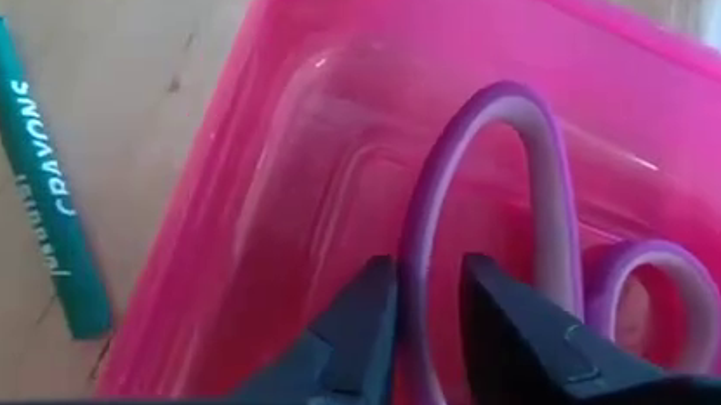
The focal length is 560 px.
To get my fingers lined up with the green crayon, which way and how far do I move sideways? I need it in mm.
left: 78
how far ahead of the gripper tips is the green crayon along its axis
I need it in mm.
11
